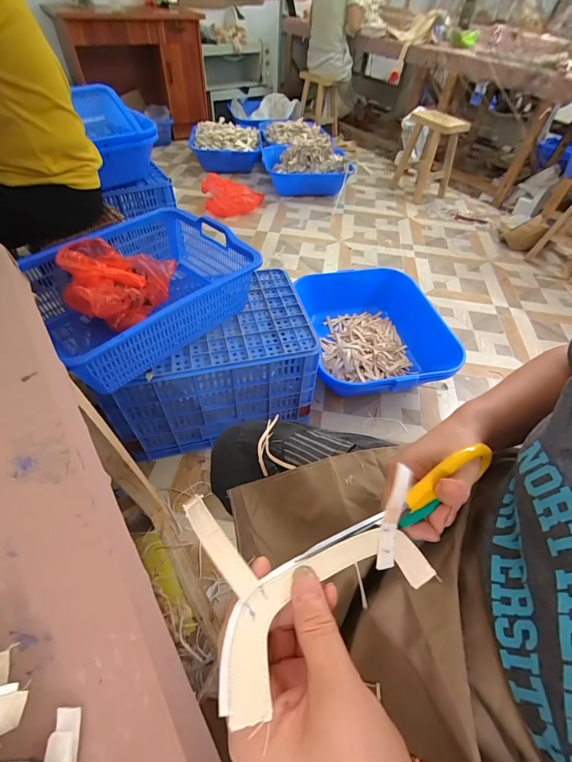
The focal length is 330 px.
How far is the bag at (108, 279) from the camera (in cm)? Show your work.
Edge pixels: (55, 261), (168, 295)
True span ≈ 29.1 cm
Span in pixels = √((168 − 55)² + (295 − 261)²) = 118 px
Depth = focal length × true span ÷ span in pixels = 330 × 29.1 ÷ 118 = 81.4 cm
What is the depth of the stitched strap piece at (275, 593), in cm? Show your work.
Edge pixels: (217, 570), (436, 572)
True span ≈ 14.0 cm
Span in pixels = √((436 − 217)² + (572 − 570)²) = 219 px
Depth = focal length × true span ÷ span in pixels = 330 × 14.0 ÷ 219 = 21.1 cm
